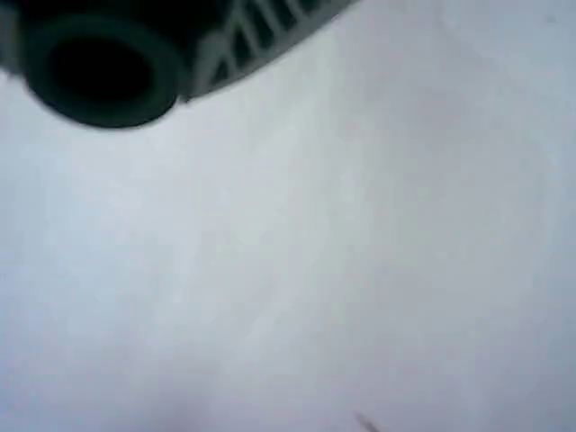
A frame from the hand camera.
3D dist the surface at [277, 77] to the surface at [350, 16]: 4.2 centimeters
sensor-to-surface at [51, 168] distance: 21.4 centimeters
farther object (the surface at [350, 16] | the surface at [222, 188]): the surface at [222, 188]
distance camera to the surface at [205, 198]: 21.7 centimeters
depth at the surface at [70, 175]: 21.5 centimeters
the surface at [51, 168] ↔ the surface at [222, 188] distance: 9.0 centimeters
